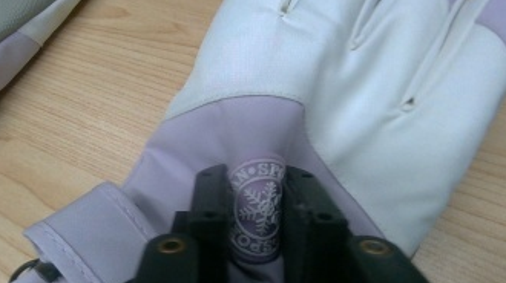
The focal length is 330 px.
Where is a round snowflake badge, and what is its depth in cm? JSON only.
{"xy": [259, 208], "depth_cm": 9.2}
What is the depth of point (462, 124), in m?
0.10
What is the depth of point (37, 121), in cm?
15.6
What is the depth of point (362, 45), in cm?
11.8
